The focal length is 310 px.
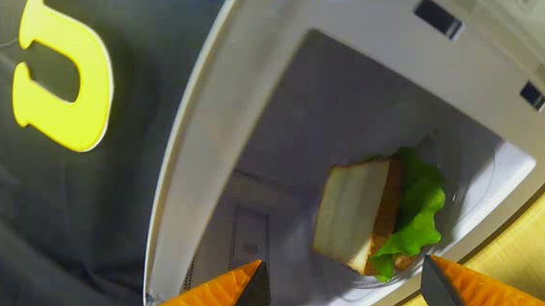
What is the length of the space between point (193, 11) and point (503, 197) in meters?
0.446

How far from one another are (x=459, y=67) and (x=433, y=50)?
1.6 cm

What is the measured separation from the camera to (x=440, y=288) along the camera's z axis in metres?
0.106

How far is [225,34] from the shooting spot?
3.77 inches

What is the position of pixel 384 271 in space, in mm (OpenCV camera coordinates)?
(77, 99, 194)

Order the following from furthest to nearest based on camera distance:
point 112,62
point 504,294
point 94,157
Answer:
point 94,157 → point 112,62 → point 504,294

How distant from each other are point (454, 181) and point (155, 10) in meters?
0.457

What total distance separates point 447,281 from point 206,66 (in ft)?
0.456

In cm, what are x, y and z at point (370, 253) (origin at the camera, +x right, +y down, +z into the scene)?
(6.6, 8.2, 19.6)

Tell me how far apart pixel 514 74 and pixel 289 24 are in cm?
10.0

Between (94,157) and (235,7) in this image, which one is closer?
(235,7)

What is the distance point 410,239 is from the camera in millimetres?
186

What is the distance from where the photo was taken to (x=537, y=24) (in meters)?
0.057

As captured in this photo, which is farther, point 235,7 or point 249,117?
point 249,117

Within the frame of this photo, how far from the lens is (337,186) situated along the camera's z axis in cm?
28.4

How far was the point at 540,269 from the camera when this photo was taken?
0.135 meters

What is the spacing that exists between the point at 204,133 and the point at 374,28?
0.259 ft

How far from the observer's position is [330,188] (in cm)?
29.6

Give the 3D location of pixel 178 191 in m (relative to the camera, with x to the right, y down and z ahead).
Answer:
(-0.047, 0.021, 0.144)

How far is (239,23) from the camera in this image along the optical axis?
93mm

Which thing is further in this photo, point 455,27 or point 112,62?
point 112,62

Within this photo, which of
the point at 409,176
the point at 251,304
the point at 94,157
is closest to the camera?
the point at 251,304

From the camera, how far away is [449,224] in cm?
19.6
